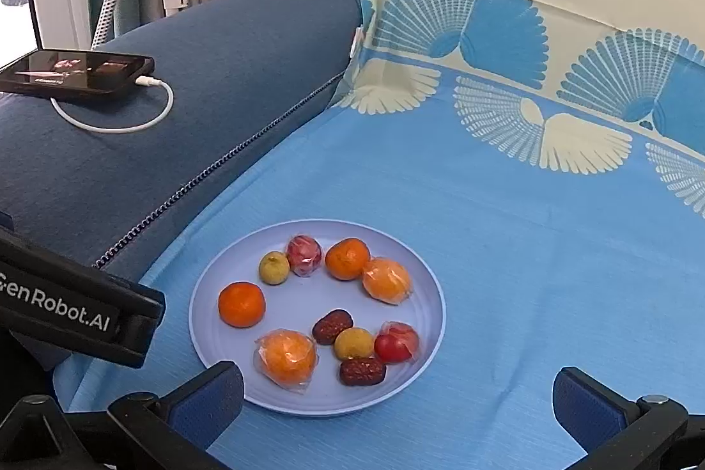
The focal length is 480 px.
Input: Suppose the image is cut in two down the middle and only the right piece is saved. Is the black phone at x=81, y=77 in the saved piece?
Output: no
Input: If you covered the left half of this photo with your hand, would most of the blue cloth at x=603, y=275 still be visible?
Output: yes
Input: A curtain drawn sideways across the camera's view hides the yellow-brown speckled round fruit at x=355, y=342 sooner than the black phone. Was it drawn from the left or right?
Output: right
